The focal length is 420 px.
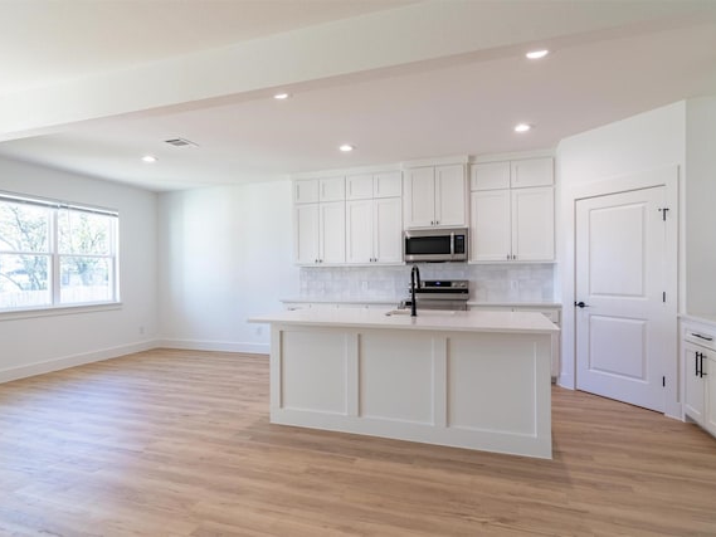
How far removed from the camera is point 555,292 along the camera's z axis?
4.74 meters

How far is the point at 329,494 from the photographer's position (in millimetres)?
2271

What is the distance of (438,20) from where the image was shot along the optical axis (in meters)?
2.06

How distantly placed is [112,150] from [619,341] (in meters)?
5.35

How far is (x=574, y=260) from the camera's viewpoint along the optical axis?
4271mm

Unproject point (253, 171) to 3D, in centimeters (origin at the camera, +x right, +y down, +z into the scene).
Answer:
(-138, -128, 552)

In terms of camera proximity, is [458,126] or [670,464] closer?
[670,464]

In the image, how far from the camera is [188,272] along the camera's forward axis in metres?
6.61

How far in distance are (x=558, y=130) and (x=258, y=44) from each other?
295cm

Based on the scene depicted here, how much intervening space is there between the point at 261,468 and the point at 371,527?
0.89 m

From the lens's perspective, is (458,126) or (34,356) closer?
(458,126)

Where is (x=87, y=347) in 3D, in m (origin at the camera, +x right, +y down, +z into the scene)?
(-3.67, 1.07, 5.61)

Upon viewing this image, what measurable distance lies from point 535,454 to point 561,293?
7.30 feet

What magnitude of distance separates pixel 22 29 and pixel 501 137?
378 centimetres

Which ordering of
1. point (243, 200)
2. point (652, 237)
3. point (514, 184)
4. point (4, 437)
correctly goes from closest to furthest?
point (4, 437) < point (652, 237) < point (514, 184) < point (243, 200)

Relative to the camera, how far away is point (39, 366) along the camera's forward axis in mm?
4978

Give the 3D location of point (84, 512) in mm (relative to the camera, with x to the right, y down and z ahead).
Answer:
(-1394, 1244, 2113)

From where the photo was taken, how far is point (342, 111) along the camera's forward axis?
3420 mm

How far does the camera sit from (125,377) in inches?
188

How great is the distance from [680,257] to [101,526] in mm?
4281

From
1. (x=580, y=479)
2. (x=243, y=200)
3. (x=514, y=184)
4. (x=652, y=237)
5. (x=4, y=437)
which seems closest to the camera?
(x=580, y=479)

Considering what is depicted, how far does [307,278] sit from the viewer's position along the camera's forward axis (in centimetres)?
594

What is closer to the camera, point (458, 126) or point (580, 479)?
point (580, 479)
